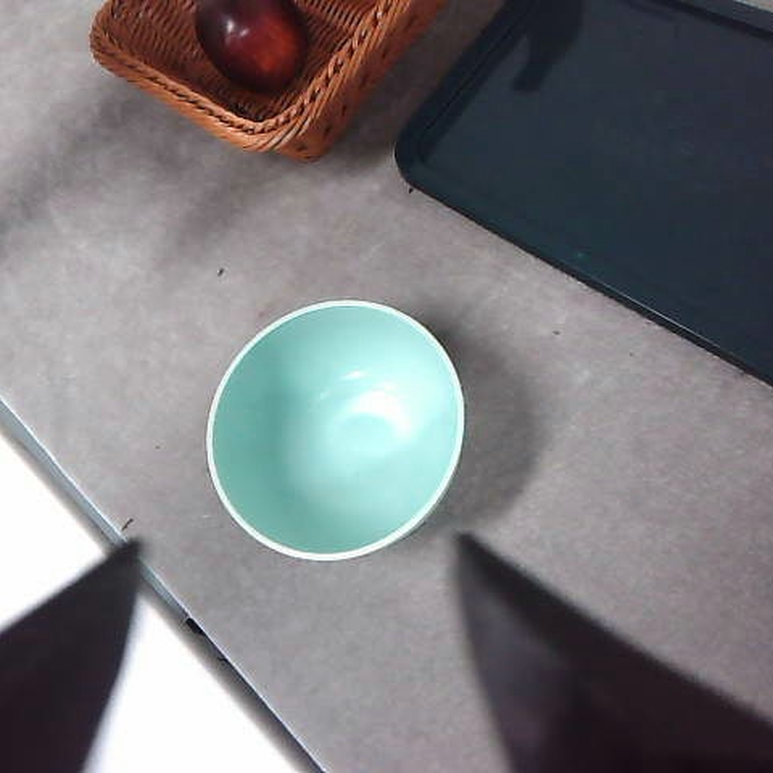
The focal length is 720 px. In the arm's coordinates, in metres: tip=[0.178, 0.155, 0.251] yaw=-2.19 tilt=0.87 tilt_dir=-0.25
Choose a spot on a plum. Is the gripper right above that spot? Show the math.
Plum: pixel (250, 41)
Spot straight below the gripper: (500, 654)
Gap right in the picture ≈ -0.098 m
Gap up in the picture ≈ 0.333 m
Picture right, in the arm's axes = (cos(yaw), sin(yaw)) = (cos(-2.19), sin(-2.19)) = (-0.580, -0.814)
Picture up, in the arm's axes = (-sin(yaw), cos(yaw)) = (0.814, -0.580)
Move = gap right × picture right + gap up × picture up = -0.098 × (-0.580, -0.814) + 0.333 × (0.814, -0.580) = (0.328, -0.113) m
New position = tip + move = (0.178, 0.155) + (0.328, -0.113) = (0.506, 0.042) m
Distance to move = √(0.328² + (-0.113)²) = 0.347 m
Lined up (within 0.02 m)? 0.347 ≥ 0.02, so no
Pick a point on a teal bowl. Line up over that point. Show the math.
Teal bowl: pixel (335, 427)
Spot straight below the gripper: (500, 654)
Gap right in the picture ≈ -0.069 m
Gap up in the picture ≈ 0.109 m
Picture right, in the arm's axes = (cos(yaw), sin(yaw)) = (cos(-2.19), sin(-2.19)) = (-0.580, -0.814)
Picture up, in the arm's axes = (-sin(yaw), cos(yaw)) = (0.814, -0.580)
Move = gap right × picture right + gap up × picture up = -0.069 × (-0.580, -0.814) + 0.109 × (0.814, -0.580) = (0.129, -0.007) m
New position = tip + move = (0.178, 0.155) + (0.129, -0.007) = (0.307, 0.148) m
Distance to move = √(0.129² + (-0.007)²) = 0.129 m
Already lined up (within 0.02 m)? 0.129 ≥ 0.02, so no
